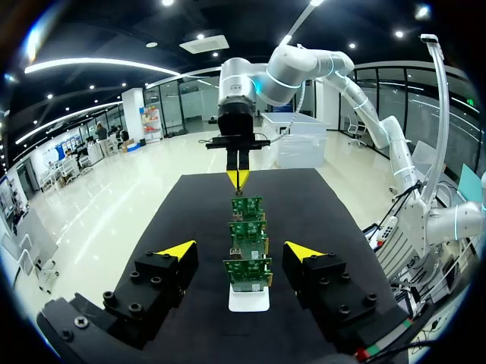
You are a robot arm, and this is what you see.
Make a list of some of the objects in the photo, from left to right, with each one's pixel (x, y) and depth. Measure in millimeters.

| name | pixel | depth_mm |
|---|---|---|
| office chair | [112, 146] | 4737 |
| shelving unit | [151, 121] | 4950 |
| white plastic holder | [238, 302] | 255 |
| green circuit board | [244, 275] | 216 |
| green circuit board | [244, 208] | 332 |
| white storage box | [304, 146] | 2385 |
| office chair | [357, 130] | 3660 |

